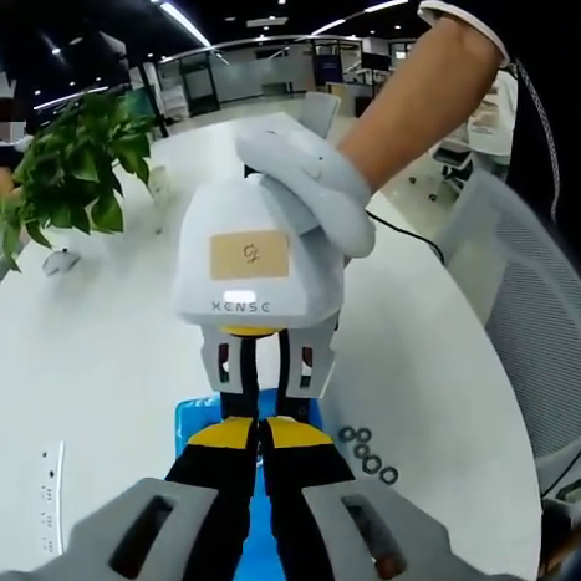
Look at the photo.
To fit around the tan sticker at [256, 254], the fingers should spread 1.5 centimeters.
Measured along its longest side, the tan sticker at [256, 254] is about 2.5 centimeters.
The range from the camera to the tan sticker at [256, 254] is 8.3 centimeters.
